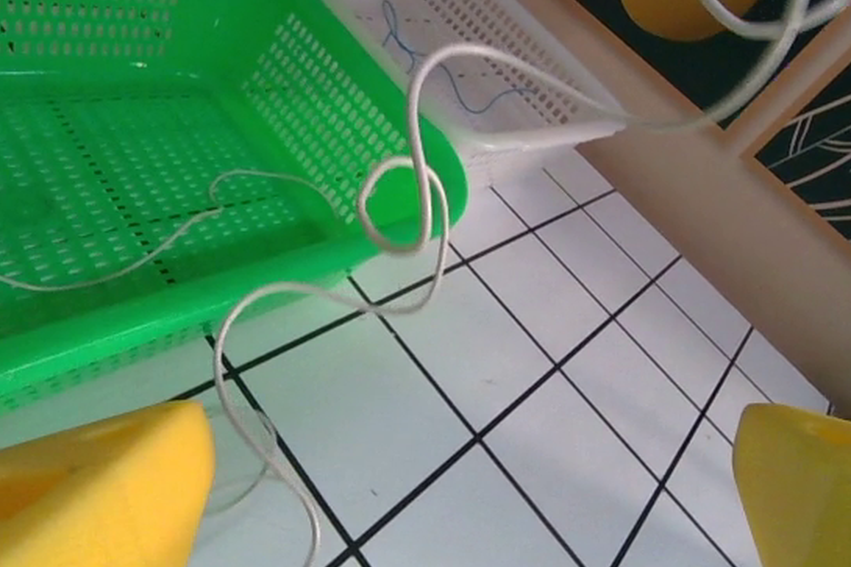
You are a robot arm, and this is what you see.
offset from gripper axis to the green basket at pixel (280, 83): left 127 mm, then down 37 mm
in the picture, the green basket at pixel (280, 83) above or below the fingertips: above
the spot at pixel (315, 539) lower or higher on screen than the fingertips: lower
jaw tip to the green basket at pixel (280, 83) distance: 369 mm
